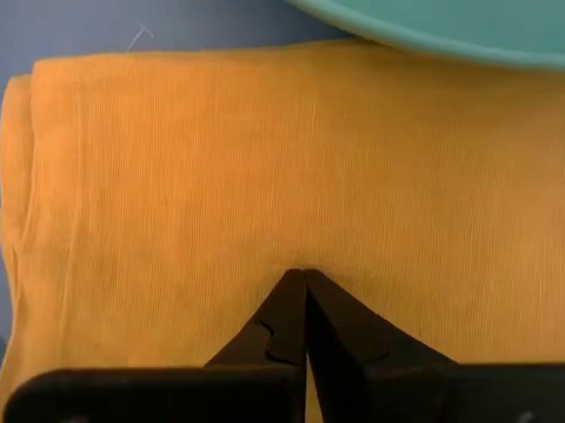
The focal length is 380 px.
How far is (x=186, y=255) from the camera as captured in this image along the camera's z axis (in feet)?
0.369

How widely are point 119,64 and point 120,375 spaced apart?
10.4 centimetres

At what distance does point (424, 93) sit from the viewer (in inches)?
4.44

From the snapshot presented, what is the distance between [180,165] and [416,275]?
77 mm

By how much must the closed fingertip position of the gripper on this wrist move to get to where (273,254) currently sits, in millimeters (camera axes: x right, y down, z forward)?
(-7, -8, 3)

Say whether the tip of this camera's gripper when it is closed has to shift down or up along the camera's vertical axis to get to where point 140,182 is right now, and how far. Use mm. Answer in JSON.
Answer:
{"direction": "up", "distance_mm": 29}

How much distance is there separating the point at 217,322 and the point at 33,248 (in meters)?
0.060

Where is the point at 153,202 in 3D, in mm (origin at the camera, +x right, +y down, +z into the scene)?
(-39, -3, 112)

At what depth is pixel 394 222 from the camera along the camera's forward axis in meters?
0.114

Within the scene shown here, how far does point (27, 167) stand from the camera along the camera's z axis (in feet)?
0.373

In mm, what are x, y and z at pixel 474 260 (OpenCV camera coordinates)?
(56, 14, 114)

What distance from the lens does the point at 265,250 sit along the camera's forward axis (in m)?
0.113

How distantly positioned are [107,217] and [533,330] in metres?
0.130

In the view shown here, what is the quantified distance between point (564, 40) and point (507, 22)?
0.049 ft

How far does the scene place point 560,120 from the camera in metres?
0.113

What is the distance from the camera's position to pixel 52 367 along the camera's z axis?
0.357 feet

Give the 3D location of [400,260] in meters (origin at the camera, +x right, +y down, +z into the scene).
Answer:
(0.035, 0.014, 0.114)

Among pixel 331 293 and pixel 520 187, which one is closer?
pixel 331 293

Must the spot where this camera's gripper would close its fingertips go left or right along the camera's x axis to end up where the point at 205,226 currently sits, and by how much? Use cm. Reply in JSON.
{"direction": "left", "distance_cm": 2.8}

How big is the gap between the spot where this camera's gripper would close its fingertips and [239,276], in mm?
18

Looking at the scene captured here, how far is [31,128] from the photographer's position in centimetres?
11.4

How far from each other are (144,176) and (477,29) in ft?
0.333

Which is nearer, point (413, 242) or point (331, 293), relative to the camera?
point (331, 293)

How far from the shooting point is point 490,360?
0.377 ft
